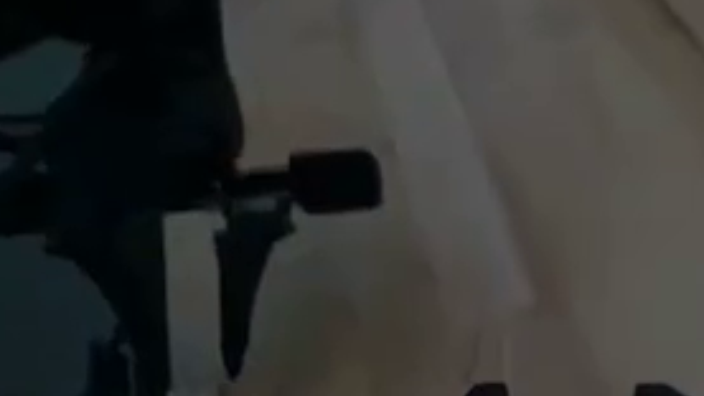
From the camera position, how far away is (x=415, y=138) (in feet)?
1.616

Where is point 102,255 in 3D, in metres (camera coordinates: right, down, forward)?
(-0.106, 0.026, 0.383)

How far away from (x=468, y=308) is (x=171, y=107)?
16.4 cm

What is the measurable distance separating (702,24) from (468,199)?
0.561 ft

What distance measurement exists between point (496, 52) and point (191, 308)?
0.773 ft

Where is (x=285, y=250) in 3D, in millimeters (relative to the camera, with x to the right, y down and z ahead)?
(-35, 30, 478)

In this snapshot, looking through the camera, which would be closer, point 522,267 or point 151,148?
point 151,148

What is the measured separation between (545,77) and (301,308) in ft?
0.635

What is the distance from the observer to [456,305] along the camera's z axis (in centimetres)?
40.7

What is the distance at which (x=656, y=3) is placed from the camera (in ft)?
1.589

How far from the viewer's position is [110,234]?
0.383 meters

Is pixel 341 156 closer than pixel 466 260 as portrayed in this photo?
Yes

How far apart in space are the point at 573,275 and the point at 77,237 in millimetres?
224

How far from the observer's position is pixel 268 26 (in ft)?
2.044

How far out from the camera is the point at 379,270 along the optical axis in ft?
1.450

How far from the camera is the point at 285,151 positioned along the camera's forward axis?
1.740 feet

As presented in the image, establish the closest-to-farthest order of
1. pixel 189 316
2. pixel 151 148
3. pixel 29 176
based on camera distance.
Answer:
pixel 151 148, pixel 29 176, pixel 189 316

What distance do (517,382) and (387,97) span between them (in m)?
0.220

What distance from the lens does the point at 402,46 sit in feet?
1.802

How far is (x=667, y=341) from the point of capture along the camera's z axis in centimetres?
34.9

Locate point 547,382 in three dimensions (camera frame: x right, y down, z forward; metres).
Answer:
(0.088, 0.083, 0.362)

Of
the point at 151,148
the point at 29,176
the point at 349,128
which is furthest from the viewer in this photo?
the point at 349,128

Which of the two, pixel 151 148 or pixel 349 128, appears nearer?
pixel 151 148
